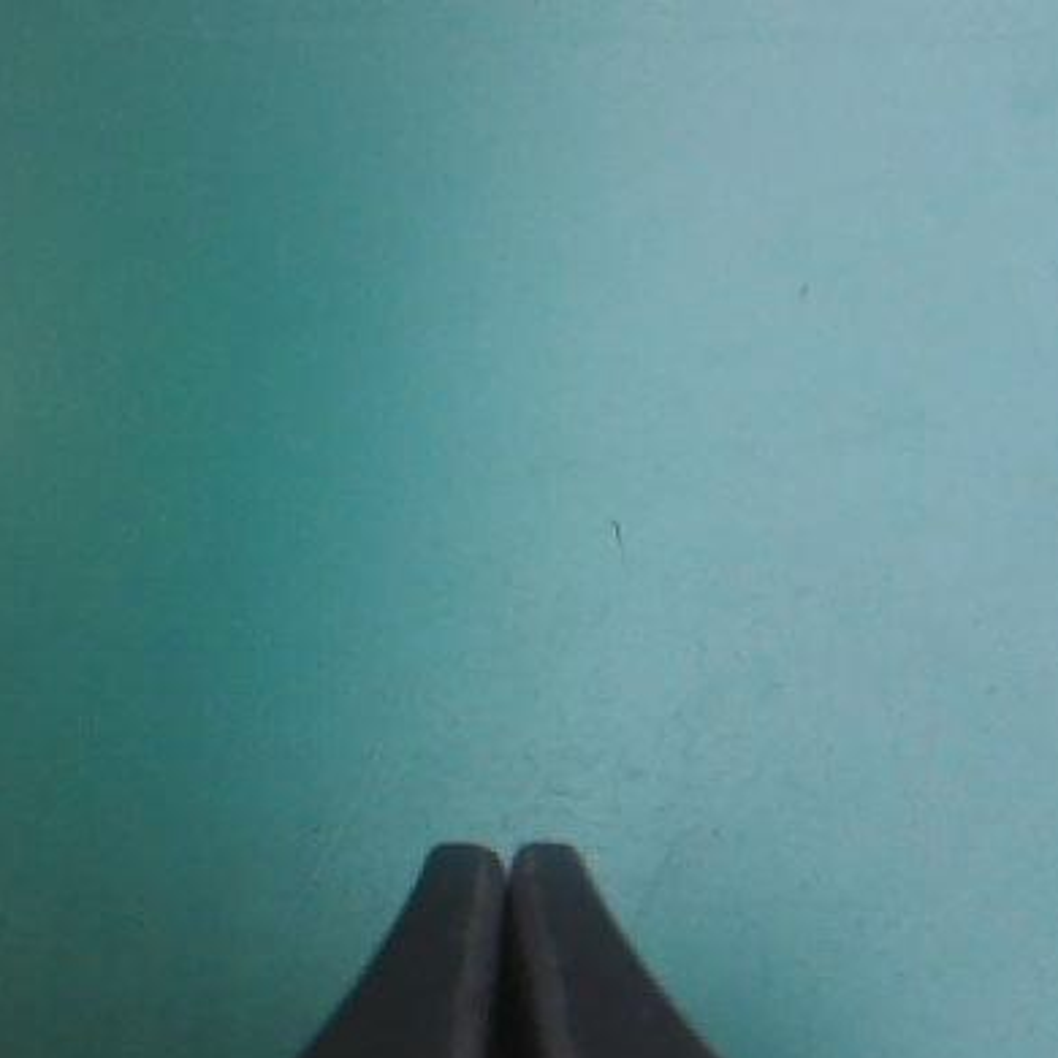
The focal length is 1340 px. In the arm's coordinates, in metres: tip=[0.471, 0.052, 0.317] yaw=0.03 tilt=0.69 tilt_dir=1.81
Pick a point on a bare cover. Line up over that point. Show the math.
Bare cover: pixel (709, 408)
Spot straight below the gripper: (637, 995)
Gap right in the picture ≈ 0.023 m
Gap up in the picture ≈ 0.159 m
Picture right, in the arm's axes = (cos(yaw), sin(yaw)) = (cos(0.03), sin(0.03)) = (1.000, 0.030)
Picture up, in the arm's axes = (-sin(yaw), cos(yaw)) = (-0.030, 1.000)
Move = gap right × picture right + gap up × picture up = 0.023 × (1.000, 0.030) + 0.159 × (-0.030, 1.000) = (0.018, 0.160) m
Goal = tip + move = (0.471, 0.052) + (0.018, 0.160) = (0.489, 0.212) m
Length of the move = √(0.018² + 0.160²) = 0.161 m
Lined up before moving (within 0.02 m)? 0.161 ≥ 0.02, so no
